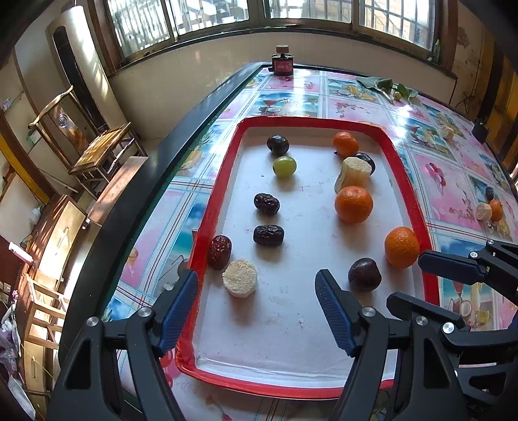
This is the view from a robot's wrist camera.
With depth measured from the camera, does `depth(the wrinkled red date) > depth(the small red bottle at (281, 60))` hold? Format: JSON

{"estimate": "no"}

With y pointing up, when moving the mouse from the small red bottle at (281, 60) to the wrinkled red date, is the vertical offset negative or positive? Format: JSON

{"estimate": "negative"}

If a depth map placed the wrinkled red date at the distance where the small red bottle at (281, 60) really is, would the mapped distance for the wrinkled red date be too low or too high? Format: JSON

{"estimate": "too high"}

